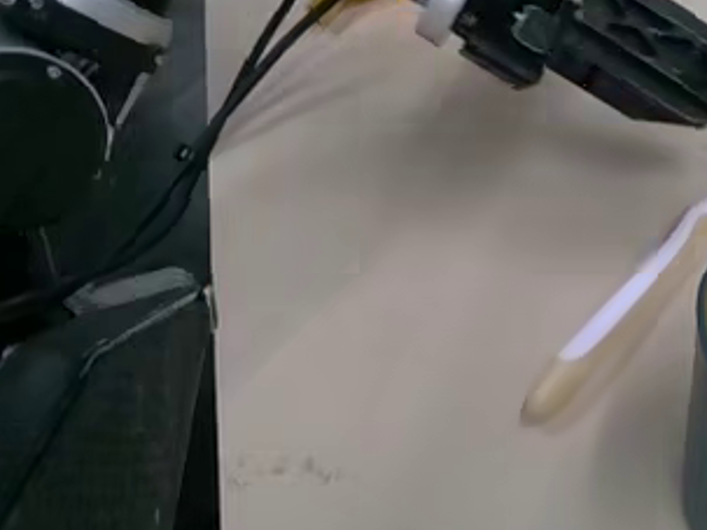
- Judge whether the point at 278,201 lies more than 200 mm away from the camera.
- yes
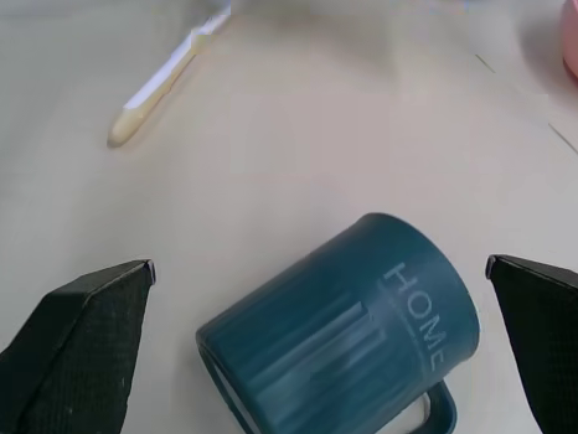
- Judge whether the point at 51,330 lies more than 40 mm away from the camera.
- yes
